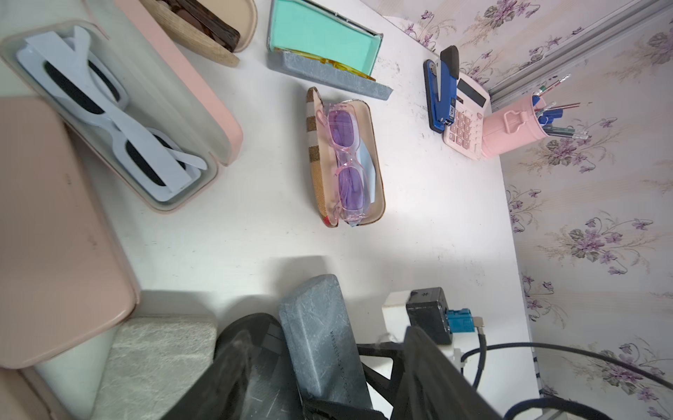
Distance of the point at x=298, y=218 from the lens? 281 mm or so.
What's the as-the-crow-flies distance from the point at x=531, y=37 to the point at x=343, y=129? That's roughly 584 mm.
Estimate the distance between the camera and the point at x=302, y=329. About 209 mm.
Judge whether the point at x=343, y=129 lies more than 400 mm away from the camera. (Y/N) N
